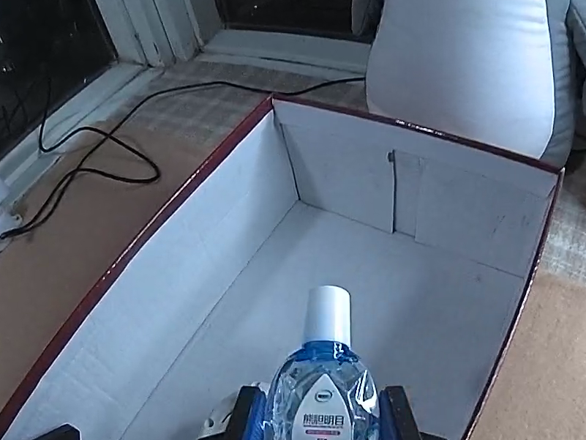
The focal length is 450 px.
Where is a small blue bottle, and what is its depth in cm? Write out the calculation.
Position in the image: (324, 404)
Opposite edges: (272, 383), (375, 385)
Size in the image = √((375 − 272)² + (385 − 383)²) = 103 px
Physical size ≈ 2.8 cm
Depth = focal length × physical size / size in the image = 450 × 2.8 / 103 = 12.2 cm
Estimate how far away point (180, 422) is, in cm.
26.9
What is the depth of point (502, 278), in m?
0.295
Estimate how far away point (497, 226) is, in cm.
26.9
